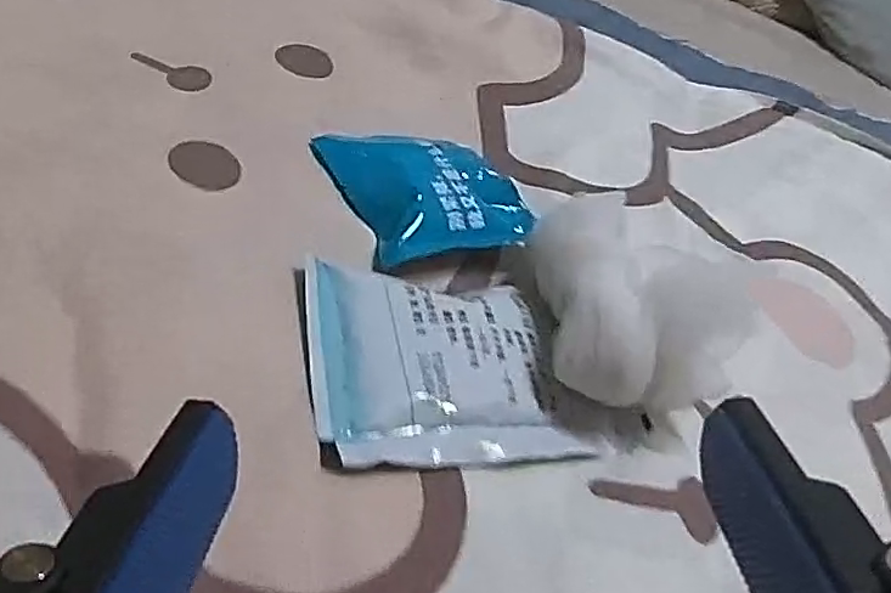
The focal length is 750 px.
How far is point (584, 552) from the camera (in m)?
0.178
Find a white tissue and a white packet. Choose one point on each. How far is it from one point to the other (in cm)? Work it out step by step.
White tissue: pixel (648, 317), depth ≈ 20.1 cm
White packet: pixel (418, 378), depth ≈ 19.8 cm
Difference in the image plane ≈ 6.5 cm
Depth difference = 20.1 - 19.8 = 0.3 cm
Total distance = √(difference in the image plane² + depth difference²) = √(6.5² + 0.3²) = 6.5 cm
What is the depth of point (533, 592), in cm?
16.4
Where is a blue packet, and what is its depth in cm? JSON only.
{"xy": [424, 197], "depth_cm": 24.4}
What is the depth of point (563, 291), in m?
0.214
